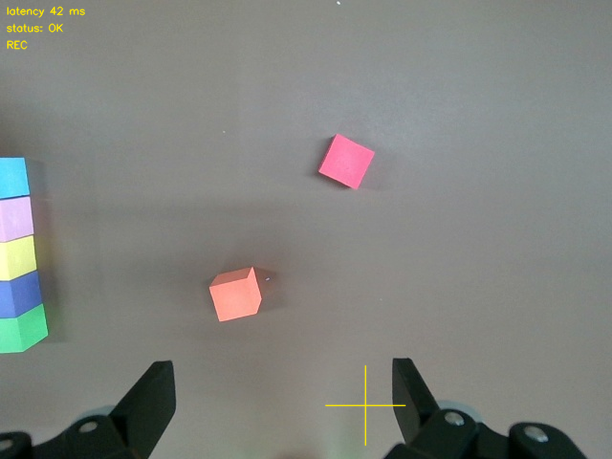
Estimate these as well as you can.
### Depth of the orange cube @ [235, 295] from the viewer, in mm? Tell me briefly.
Somewhere near 566 mm.

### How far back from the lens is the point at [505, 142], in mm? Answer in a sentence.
The camera is 579 mm from the point at [505, 142].

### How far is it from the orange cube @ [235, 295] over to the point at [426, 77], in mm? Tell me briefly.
About 442 mm apart.

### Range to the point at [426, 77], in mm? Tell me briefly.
About 561 mm from the camera.

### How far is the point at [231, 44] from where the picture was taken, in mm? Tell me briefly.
Maybe 553 mm.

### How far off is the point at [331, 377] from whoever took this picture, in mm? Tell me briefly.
659 mm or so.

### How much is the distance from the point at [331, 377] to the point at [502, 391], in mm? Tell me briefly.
Close to 312 mm.

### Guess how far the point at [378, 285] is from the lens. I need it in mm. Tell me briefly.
Depth: 626 mm.

